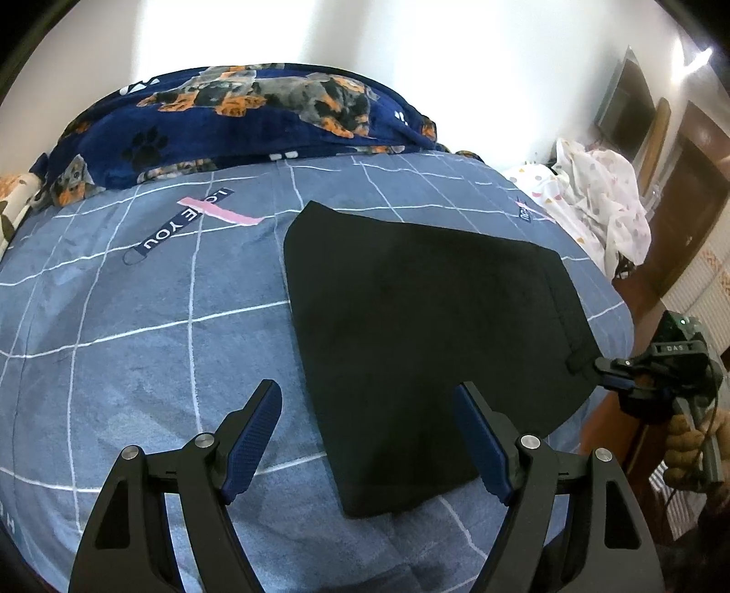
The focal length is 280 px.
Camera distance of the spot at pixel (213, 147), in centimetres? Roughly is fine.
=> Approximately 32 cm
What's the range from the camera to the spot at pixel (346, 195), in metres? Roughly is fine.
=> Approximately 0.36 m
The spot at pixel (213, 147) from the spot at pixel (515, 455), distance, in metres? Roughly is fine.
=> Approximately 0.47 m
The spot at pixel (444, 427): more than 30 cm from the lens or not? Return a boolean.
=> False
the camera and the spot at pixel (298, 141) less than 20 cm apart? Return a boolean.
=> False
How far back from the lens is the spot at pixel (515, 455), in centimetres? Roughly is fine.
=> Approximately 6 cm
